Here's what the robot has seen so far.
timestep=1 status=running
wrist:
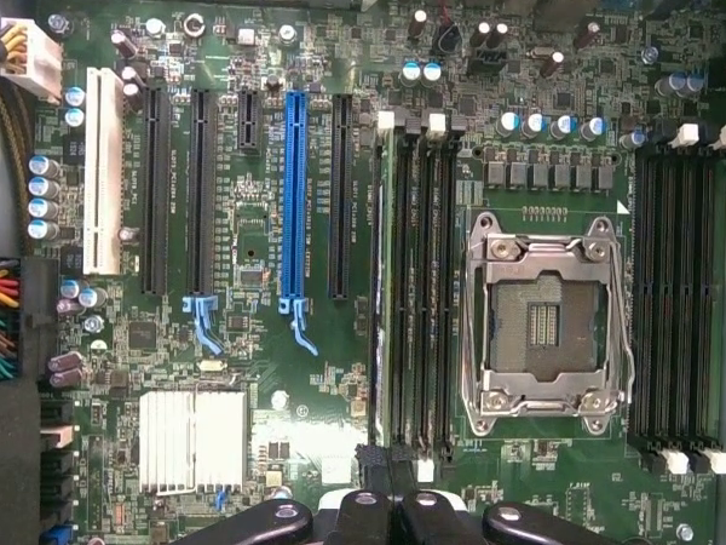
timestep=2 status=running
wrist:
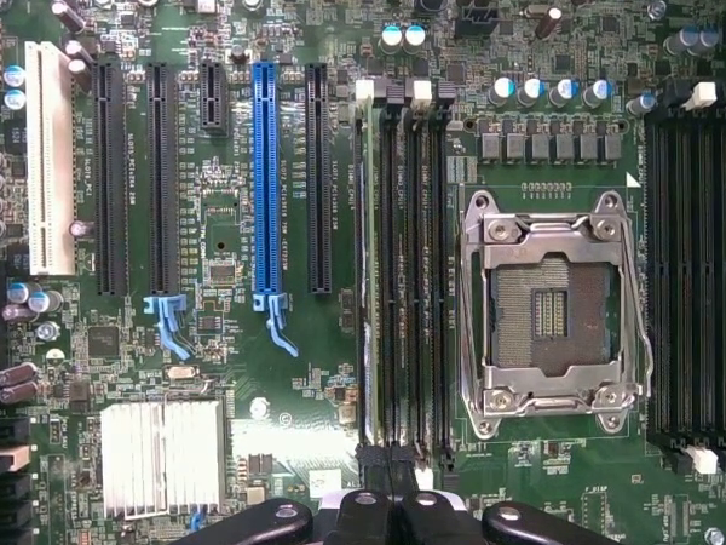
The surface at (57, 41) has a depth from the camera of 0.191 m.
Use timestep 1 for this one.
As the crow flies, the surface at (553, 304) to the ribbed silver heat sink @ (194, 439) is 0.173 m.
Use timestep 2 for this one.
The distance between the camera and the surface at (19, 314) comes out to 0.178 m.
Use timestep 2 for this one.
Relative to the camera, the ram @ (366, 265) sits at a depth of 0.192 m.
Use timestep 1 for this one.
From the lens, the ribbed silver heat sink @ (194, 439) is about 0.205 m away.
